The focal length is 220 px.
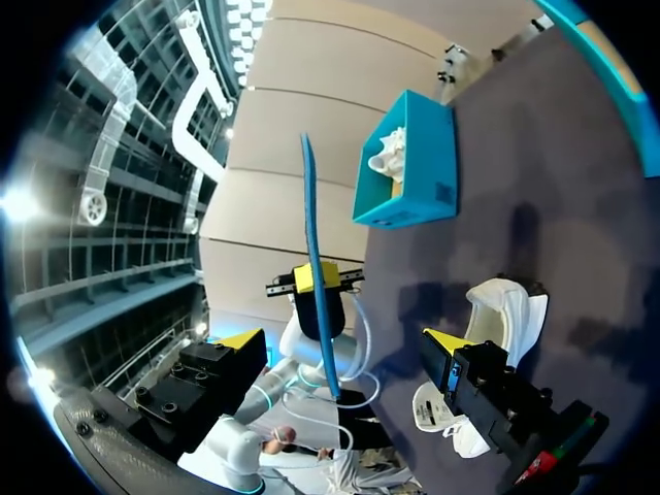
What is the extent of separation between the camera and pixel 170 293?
4782 millimetres

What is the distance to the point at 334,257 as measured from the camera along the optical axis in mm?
1717

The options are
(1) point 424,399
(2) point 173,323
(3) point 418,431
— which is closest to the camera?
(1) point 424,399

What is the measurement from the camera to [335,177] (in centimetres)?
192.0

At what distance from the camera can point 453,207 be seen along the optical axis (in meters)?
0.417

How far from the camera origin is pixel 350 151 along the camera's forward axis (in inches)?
71.99

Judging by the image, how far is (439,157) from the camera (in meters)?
0.410

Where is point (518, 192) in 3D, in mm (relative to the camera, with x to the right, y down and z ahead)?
(284, -100, 260)

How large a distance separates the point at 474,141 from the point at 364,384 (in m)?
0.866

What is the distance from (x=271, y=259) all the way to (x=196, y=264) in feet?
20.161

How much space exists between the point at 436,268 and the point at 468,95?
0.446m

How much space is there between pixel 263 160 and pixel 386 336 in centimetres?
178.0

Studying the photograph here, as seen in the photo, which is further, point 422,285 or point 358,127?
point 358,127

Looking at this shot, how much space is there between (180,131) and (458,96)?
5488 mm

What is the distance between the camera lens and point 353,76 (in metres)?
1.489

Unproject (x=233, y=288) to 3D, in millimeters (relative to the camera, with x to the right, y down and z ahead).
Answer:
(-972, 302, 1718)

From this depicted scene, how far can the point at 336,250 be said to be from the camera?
5.710ft

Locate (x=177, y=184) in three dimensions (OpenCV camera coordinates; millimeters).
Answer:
(-4508, -1889, 4390)

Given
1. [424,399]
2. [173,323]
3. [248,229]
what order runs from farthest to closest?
1. [173,323]
2. [248,229]
3. [424,399]

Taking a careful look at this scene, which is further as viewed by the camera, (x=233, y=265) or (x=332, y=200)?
(x=332, y=200)

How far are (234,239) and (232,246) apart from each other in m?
0.059

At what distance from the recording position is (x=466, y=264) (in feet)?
1.237

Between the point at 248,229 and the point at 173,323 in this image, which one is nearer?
the point at 248,229
